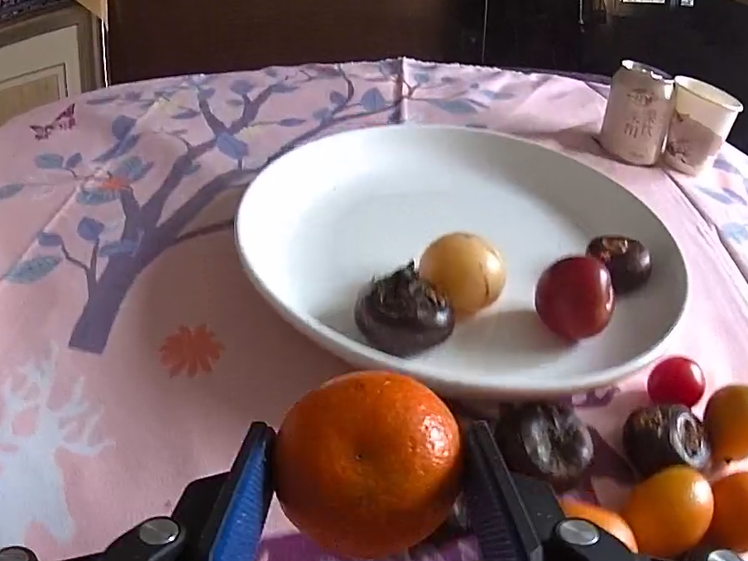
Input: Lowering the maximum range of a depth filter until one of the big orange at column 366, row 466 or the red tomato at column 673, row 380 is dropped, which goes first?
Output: The red tomato
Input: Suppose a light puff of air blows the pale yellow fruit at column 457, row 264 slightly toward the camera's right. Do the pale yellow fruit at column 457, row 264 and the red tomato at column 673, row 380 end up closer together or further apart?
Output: Closer together
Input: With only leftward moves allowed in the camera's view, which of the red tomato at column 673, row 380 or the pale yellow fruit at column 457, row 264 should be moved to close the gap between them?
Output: The red tomato
